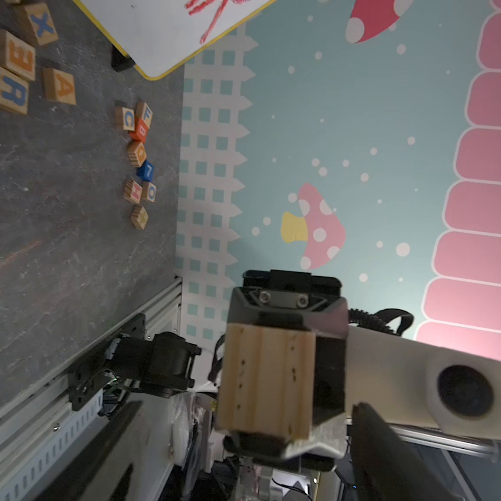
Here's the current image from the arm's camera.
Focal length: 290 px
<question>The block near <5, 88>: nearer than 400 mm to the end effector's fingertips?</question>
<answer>Yep</answer>
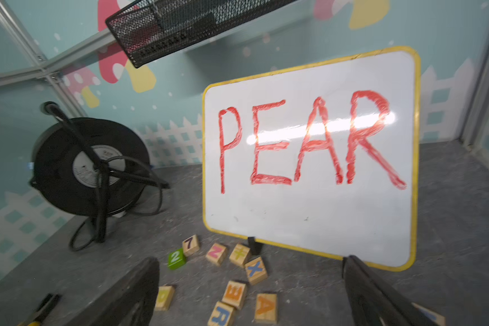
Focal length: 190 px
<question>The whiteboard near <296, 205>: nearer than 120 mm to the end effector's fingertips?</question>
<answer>Nope</answer>
